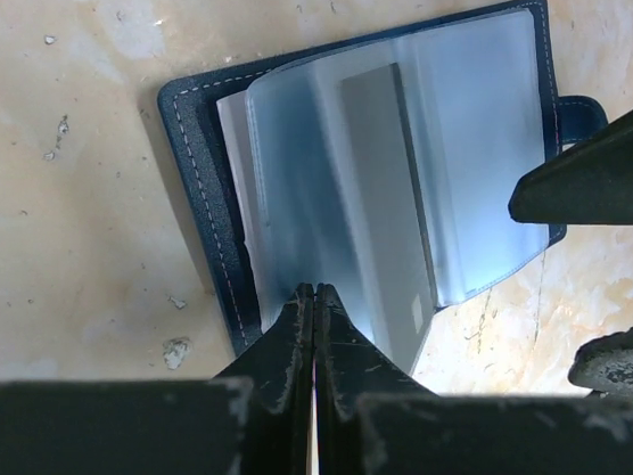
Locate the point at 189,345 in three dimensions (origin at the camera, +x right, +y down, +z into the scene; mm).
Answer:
(-36, 31, 140)

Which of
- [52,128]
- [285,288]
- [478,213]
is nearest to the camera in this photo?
[52,128]

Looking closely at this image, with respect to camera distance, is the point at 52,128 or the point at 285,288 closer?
the point at 52,128

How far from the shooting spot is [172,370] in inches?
5.46

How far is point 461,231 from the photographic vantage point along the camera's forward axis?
179 millimetres

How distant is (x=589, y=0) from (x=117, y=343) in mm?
229

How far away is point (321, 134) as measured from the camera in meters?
0.141

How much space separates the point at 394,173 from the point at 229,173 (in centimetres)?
5.6

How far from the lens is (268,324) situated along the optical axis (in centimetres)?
14.6

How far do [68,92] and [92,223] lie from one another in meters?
0.031

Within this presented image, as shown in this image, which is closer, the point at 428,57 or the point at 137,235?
the point at 137,235

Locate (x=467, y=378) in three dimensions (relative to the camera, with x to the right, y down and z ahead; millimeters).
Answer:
(64, 60, 209)

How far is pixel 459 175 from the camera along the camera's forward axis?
17.4 cm

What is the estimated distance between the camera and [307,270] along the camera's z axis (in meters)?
0.148

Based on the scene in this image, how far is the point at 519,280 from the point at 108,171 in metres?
0.174

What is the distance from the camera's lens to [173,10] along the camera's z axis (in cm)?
12.3

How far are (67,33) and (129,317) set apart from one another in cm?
7.1

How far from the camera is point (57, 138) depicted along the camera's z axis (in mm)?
114

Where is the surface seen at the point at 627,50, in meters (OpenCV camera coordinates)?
(0.149, -0.089, 0.232)

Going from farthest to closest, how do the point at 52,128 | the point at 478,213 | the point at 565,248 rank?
the point at 565,248 → the point at 478,213 → the point at 52,128

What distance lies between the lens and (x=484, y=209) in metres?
0.184

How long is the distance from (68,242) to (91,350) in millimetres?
29

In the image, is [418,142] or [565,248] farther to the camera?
[565,248]
